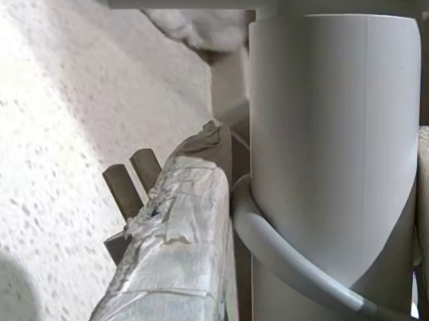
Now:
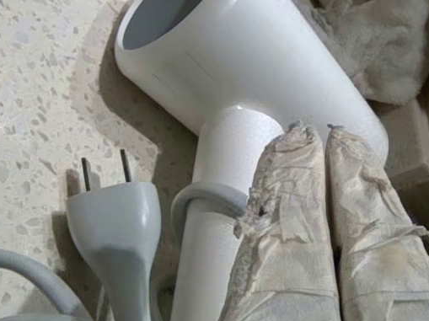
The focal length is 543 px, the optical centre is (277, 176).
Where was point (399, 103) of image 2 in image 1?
[227, 49]
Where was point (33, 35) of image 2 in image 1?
out of view
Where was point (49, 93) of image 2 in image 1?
out of view
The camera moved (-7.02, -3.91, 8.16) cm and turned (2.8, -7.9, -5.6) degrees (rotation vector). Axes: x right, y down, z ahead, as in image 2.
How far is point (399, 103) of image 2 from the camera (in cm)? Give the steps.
In image 1: (227, 49)
Lens distortion: small
With the camera's turn undone = (227, 49) rotated by (-2.8, 7.9, 5.6) degrees = (313, 76)
Shift in x = 313 - 399 = -86 px
Pixels from centre = 313 - 277 = 36 px
Depth = (focal length * move right - pixels from centre * move ahead) / shift = (543 * (-7.02) - 36 * 8.16) / (-86) = (-3811.86 - 293.76) / (-86) = -4105.62 / (-86) = 47.7 cm
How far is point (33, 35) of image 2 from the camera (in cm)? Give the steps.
In image 1: out of view, so can't triangulate
Estimated depth ~ 19.7 cm
